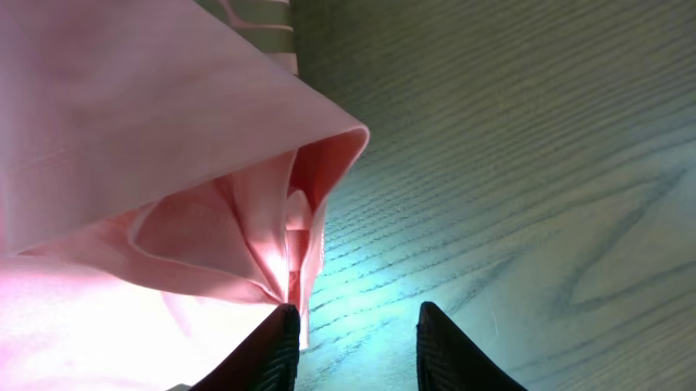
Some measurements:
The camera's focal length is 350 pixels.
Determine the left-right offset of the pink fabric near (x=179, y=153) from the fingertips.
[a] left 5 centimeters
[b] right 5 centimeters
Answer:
a
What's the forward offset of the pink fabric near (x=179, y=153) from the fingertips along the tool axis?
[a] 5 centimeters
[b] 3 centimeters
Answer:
b
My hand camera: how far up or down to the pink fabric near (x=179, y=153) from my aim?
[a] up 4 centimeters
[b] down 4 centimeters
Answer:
a
